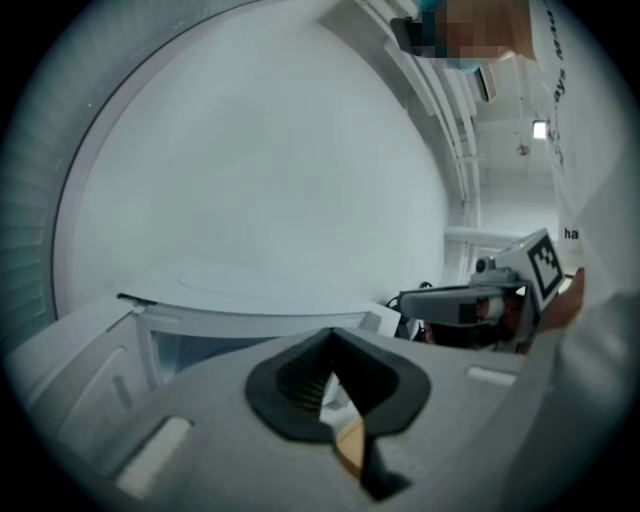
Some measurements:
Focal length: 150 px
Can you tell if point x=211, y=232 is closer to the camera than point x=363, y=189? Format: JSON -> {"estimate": true}
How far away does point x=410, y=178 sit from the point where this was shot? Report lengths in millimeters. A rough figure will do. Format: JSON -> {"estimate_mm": 1086}
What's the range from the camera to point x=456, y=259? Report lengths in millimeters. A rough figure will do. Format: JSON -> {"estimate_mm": 2200}
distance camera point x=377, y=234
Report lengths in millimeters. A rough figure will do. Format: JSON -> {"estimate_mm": 853}
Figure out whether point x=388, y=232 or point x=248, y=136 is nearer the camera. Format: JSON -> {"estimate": "point x=248, y=136"}
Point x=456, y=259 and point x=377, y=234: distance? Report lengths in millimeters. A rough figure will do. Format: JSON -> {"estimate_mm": 2495}
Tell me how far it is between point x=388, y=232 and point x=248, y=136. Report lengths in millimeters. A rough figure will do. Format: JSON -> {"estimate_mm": 892}
